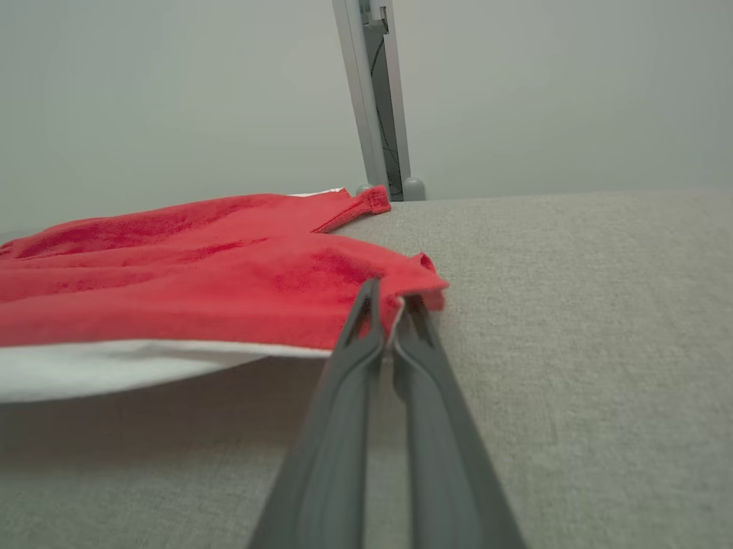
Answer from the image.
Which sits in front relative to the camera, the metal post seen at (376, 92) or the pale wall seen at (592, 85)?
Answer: the pale wall
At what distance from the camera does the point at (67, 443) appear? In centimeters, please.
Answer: 17.0 cm
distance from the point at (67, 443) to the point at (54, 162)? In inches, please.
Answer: 32.3 in
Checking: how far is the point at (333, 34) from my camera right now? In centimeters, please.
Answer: 55.4 cm
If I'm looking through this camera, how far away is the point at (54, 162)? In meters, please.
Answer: 0.771 m
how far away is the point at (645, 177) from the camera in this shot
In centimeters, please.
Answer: 56.3 cm
